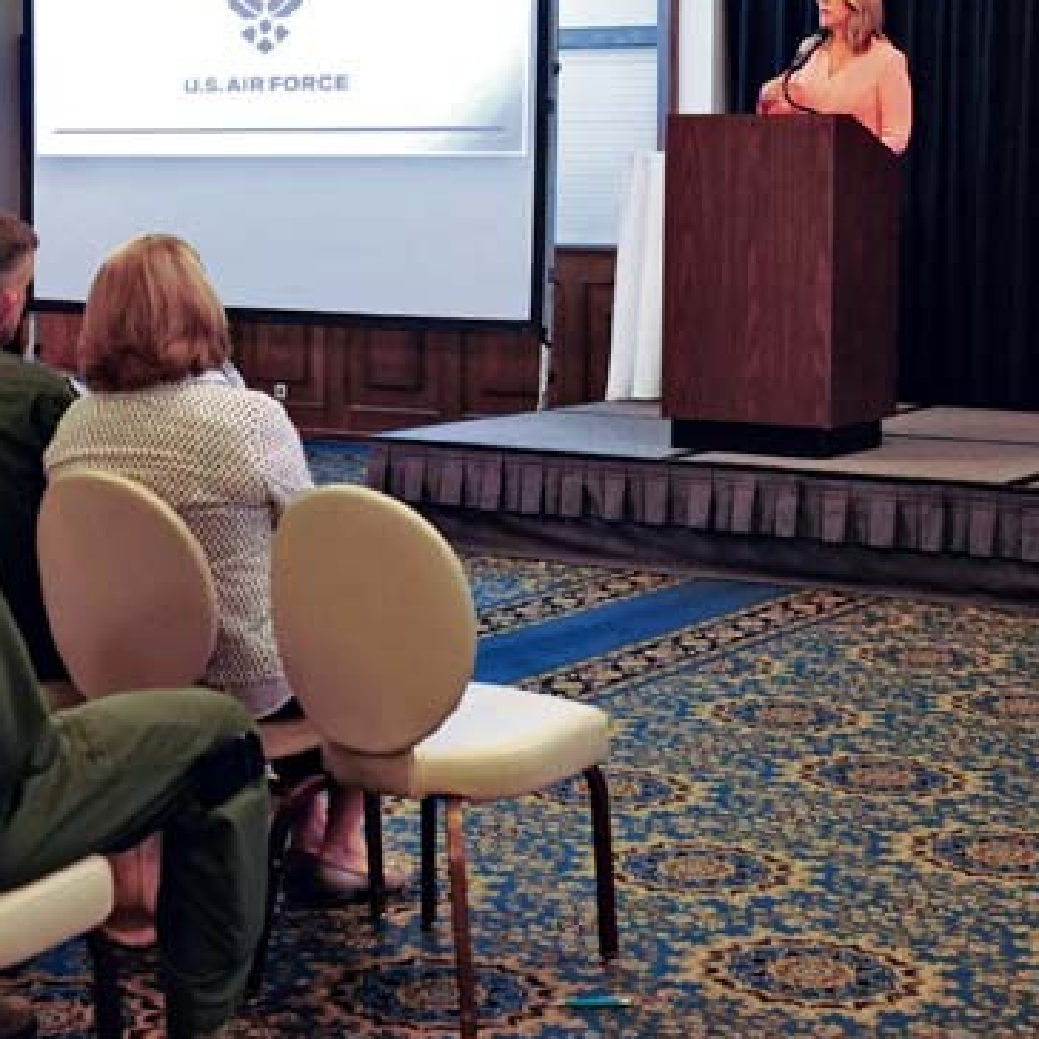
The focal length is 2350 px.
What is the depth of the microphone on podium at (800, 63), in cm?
691.6
